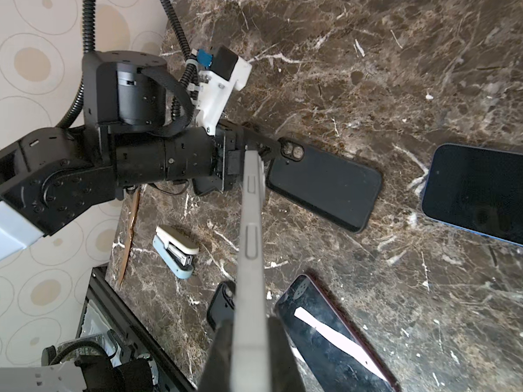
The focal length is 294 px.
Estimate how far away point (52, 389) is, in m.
0.362
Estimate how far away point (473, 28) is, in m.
0.292
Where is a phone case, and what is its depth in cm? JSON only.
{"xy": [323, 188], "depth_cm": 36.9}
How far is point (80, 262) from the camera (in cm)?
70.4
